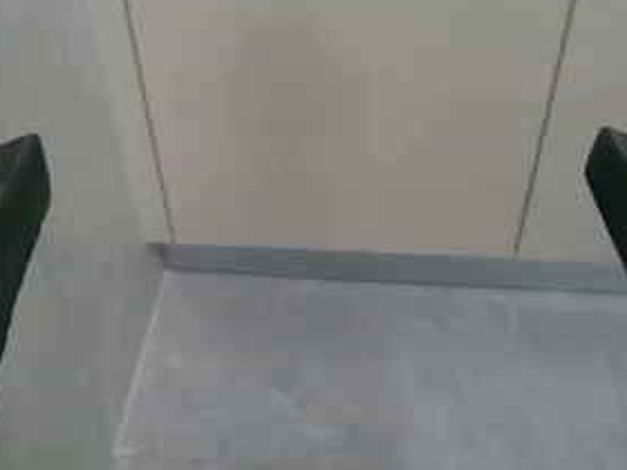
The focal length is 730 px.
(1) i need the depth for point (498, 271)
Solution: 38.9 inches
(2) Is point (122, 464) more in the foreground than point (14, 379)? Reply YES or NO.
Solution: NO
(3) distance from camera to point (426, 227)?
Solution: 33.9 inches
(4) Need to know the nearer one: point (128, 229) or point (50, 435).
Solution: Point (50, 435)
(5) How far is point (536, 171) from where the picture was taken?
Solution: 31.2 inches
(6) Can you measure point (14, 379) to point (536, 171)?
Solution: 21.8 inches
